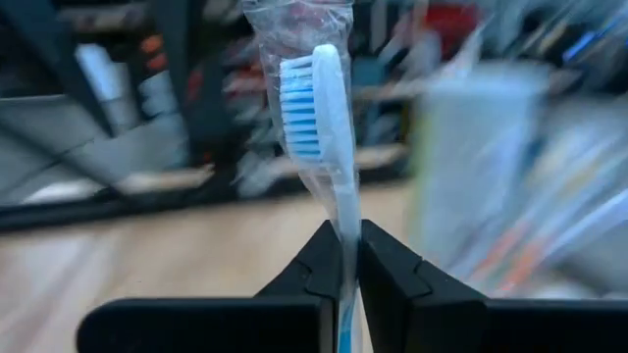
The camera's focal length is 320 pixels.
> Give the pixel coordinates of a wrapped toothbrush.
<316, 117>
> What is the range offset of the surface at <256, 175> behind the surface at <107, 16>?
371 millimetres
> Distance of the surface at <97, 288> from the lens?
353 millimetres
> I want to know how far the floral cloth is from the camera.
not in view
